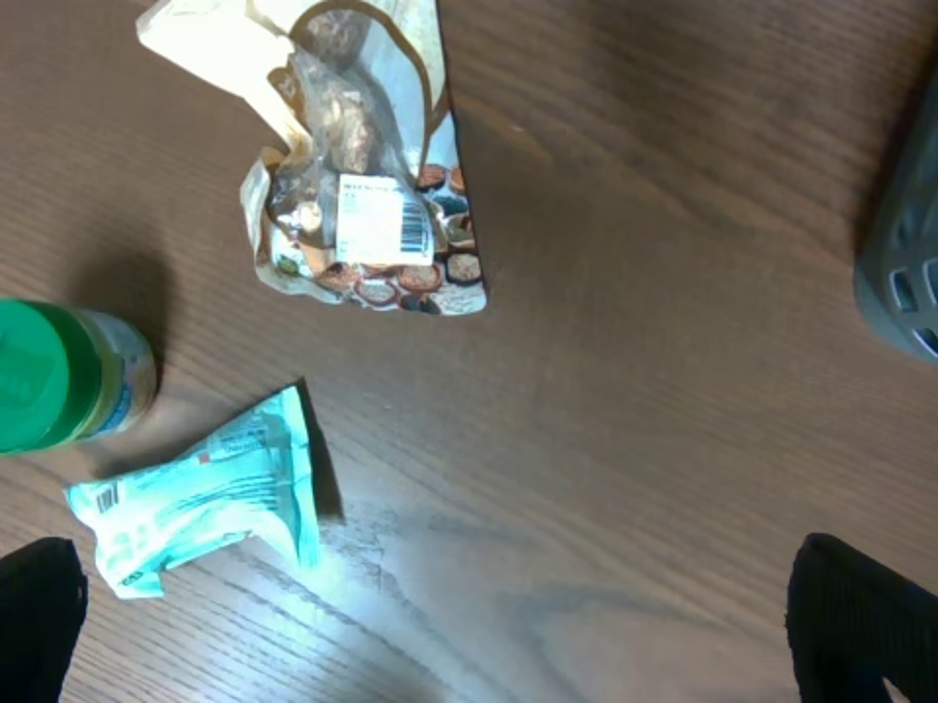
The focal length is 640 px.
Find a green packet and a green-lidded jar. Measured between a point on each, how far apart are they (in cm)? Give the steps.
Green packet: pixel (186, 506), depth ≈ 28.8 cm
Green-lidded jar: pixel (42, 372), depth ≈ 25.8 cm
Offset across the image ≈ 8.0 cm
Depth offset = 28.8 - 25.8 = 3.0 cm
Total distance = √(offset across the image² + depth offset²) = √(8.0² + 3.0²) = 8.5 cm
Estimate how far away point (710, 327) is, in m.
0.314
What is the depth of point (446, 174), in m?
0.321
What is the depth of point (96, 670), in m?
0.339
